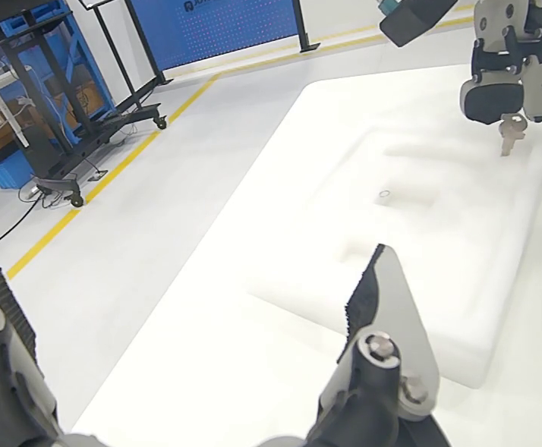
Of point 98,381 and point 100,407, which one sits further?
point 98,381

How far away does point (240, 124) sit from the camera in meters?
2.323

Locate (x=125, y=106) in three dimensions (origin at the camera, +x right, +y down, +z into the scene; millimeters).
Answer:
(-1313, -1084, 3155)

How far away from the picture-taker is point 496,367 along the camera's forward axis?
285 millimetres

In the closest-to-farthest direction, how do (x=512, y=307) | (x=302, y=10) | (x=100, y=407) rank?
(x=100, y=407)
(x=512, y=307)
(x=302, y=10)

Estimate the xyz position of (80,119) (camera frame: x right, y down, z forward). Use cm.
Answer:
(-136.7, -77.0, 243.2)

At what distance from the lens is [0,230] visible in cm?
199.5

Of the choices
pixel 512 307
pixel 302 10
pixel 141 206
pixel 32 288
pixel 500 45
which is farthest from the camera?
pixel 302 10

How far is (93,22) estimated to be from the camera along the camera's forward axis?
2.835 m

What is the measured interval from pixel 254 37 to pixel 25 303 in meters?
2.867

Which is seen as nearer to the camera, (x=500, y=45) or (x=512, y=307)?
(x=512, y=307)

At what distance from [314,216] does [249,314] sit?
124mm

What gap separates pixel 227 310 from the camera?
36.0 centimetres

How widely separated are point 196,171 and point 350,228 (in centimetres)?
168.4

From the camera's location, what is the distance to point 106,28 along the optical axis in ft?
9.087

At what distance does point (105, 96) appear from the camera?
302.5 cm

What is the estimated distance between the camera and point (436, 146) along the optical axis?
1.510 feet

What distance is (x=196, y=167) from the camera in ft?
6.559

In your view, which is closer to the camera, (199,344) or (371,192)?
(199,344)

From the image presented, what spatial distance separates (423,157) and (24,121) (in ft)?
8.742

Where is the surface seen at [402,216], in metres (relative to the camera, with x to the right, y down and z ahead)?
(0.122, -0.006, 0.377)

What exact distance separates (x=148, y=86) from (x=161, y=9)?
70.5 centimetres

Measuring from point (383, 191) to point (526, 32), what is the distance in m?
0.176
